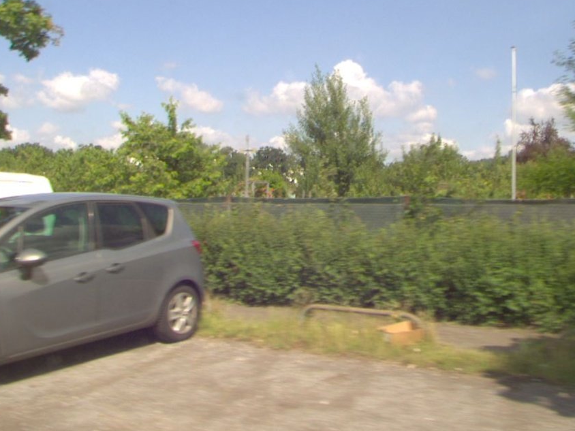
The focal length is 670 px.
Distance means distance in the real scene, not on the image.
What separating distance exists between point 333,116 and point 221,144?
12412 mm

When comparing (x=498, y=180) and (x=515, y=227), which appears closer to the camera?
(x=515, y=227)

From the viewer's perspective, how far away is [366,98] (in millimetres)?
33190

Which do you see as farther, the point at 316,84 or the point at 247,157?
the point at 316,84

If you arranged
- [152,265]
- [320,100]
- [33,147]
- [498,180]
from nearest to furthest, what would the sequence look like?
1. [152,265]
2. [498,180]
3. [33,147]
4. [320,100]

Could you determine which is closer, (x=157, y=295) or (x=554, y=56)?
(x=157, y=295)

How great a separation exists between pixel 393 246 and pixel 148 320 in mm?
3580

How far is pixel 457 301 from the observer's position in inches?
333

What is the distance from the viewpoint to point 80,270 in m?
6.14

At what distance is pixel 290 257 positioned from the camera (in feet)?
31.7

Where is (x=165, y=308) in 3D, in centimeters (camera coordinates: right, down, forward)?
(-129, 95, 712)

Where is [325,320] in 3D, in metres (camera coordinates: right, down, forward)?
(0.45, 1.18, 7.89)

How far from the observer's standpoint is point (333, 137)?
33852 millimetres

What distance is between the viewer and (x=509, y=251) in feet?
27.3

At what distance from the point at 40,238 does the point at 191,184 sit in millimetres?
12667

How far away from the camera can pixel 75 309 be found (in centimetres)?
609

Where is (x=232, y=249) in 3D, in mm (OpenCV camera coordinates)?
(-831, 501, 10261)

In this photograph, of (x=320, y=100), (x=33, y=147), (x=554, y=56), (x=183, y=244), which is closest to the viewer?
(x=183, y=244)

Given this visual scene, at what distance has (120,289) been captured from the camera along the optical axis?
6.57 m

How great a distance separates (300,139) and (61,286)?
27.1 metres

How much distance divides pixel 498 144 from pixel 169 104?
10126 millimetres

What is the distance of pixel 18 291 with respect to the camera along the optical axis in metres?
5.57

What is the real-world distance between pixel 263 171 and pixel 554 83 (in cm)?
2799
